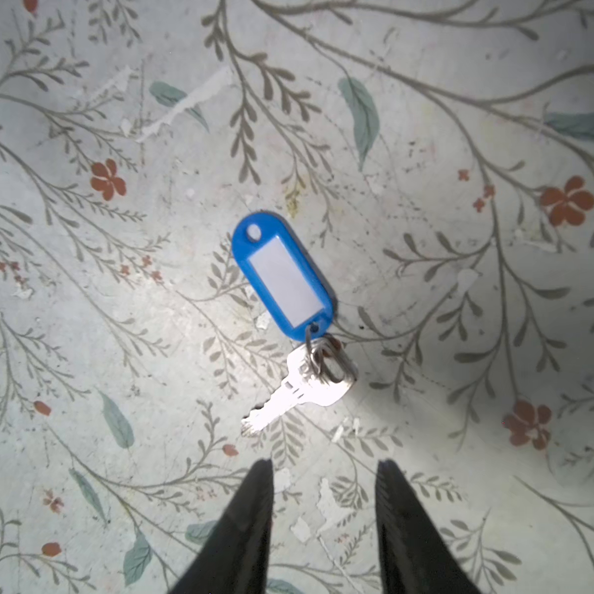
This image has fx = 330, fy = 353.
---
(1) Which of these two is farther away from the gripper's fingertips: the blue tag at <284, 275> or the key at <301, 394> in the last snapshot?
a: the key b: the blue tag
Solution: b
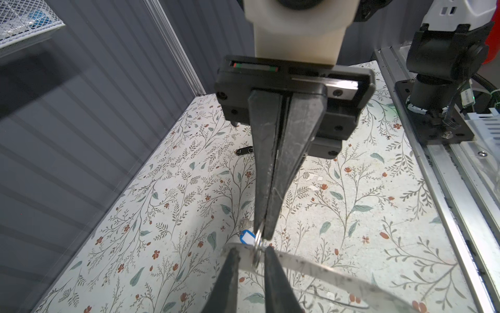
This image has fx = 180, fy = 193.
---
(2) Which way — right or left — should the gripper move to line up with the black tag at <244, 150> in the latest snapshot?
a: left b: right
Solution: a
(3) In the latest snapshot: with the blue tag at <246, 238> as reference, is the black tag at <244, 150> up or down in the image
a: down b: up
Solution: b
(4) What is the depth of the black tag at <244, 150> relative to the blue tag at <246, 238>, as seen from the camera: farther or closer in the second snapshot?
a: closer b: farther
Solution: b
